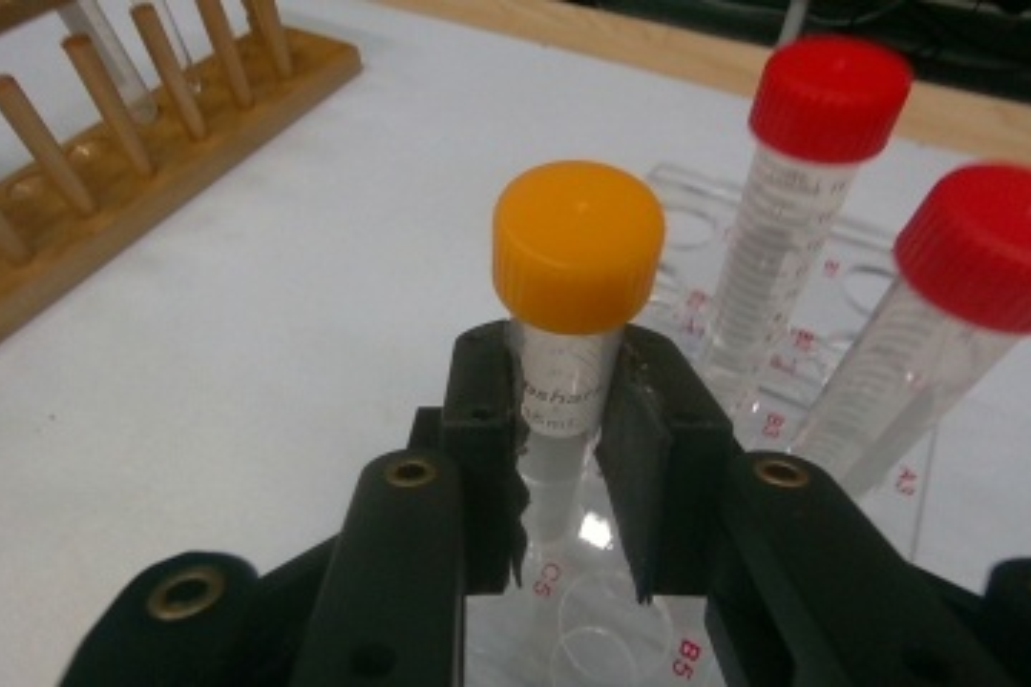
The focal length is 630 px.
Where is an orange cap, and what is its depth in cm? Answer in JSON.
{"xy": [579, 230], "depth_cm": 5.9}
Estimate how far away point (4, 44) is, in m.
0.383
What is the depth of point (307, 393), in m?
0.214
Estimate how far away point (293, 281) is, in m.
0.247
